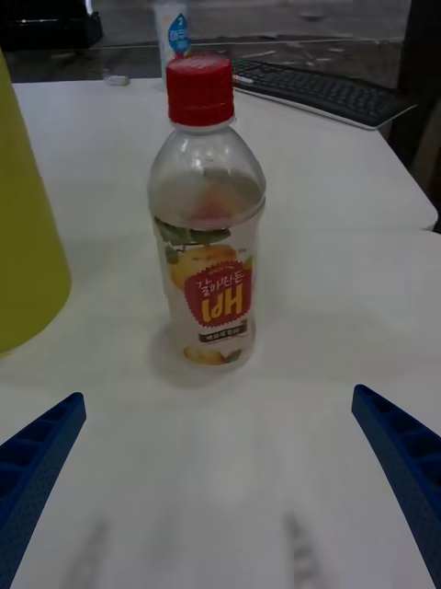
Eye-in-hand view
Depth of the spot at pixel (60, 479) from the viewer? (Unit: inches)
Roughly 9.5 inches.
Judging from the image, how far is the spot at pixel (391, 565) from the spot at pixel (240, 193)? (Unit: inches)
Estimated: 8.8 inches.
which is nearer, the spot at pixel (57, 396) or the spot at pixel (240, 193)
That's the spot at pixel (240, 193).
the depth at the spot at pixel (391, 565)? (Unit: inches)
Its depth is about 7.9 inches.
